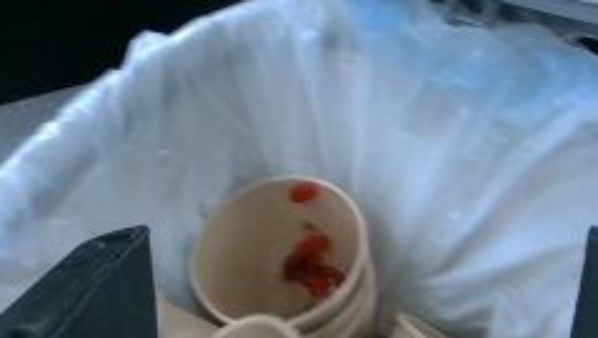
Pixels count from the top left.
The lined bin at x=486, y=156 is how far from the camera? Answer in centimetres.

The depth is 19.5 centimetres.

34 centimetres: is the spot at x=351, y=331 farther than that from the camera? (Y/N)

N

Say whether the spot at x=429, y=181 sits closer to the lens than the spot at x=486, y=86 does. (Y/N)

N

